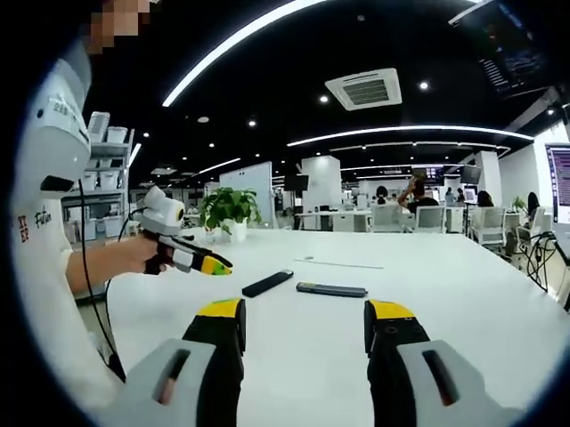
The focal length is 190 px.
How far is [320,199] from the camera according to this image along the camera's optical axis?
17.922 feet

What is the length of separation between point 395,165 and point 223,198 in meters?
5.732

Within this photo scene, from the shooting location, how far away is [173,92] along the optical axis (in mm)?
1682

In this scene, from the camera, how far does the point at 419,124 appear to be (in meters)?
3.103

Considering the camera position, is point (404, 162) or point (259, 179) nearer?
point (259, 179)

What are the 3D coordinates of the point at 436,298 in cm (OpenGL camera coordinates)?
(26.3, -15.7, -26.8)

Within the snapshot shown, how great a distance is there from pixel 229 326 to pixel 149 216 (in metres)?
0.273

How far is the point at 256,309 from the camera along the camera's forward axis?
30.7 centimetres

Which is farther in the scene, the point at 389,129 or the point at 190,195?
the point at 190,195

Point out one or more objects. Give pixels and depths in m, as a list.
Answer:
- laser pointer (332, 289): 0.358 m
- remote (267, 284): 0.407 m

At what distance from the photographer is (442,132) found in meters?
3.427

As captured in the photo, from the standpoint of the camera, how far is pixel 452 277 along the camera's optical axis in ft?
1.082

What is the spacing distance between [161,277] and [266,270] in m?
0.326

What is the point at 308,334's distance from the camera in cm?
23.2

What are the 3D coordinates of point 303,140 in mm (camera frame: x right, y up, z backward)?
(56, 1964, -4475)

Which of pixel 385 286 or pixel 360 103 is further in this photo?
pixel 360 103

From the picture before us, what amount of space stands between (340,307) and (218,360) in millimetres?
294

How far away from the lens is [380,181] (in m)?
5.412
